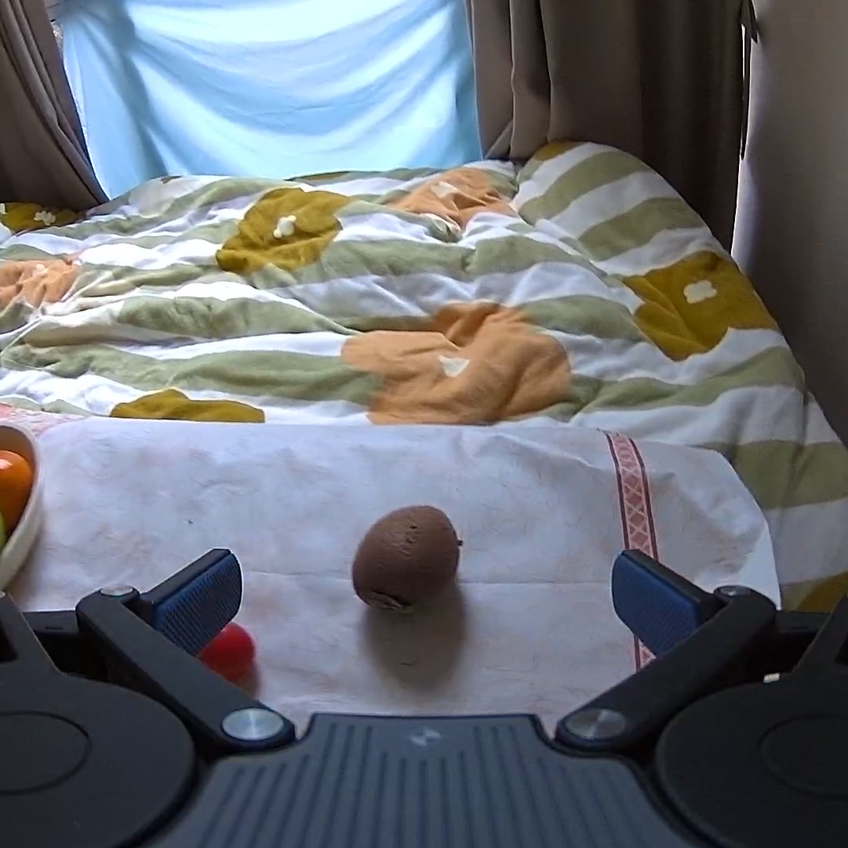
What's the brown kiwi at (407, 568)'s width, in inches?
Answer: Just about 2.2 inches.
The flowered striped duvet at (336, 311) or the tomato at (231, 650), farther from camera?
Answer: The more distant is the flowered striped duvet.
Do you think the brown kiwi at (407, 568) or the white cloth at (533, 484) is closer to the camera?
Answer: The nearer one is the brown kiwi.
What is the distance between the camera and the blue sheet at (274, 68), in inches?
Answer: Its depth is about 50.9 inches.
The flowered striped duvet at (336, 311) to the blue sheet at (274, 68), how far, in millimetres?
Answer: ~924 millimetres
